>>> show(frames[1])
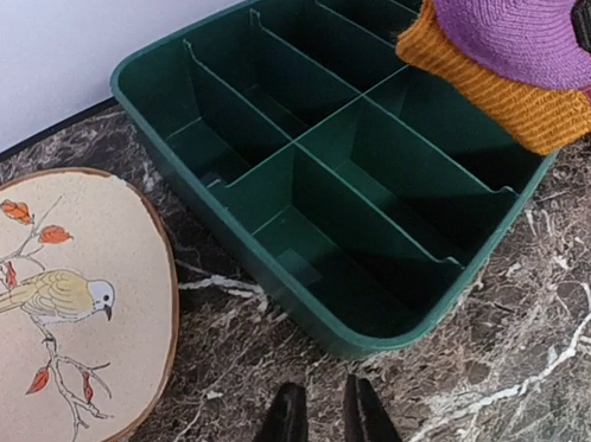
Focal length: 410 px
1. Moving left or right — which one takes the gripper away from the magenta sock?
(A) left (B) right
(A)
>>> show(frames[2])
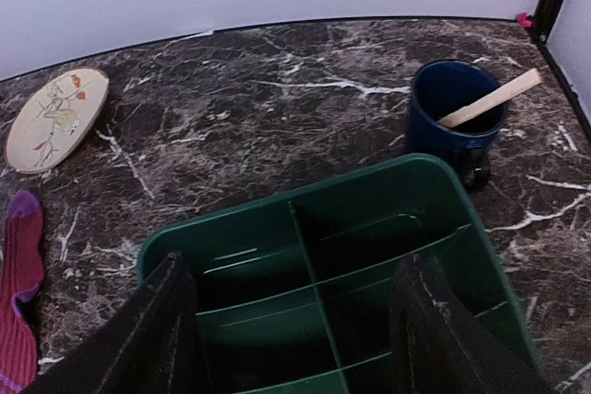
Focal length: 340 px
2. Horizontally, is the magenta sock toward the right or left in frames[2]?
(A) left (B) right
(A)
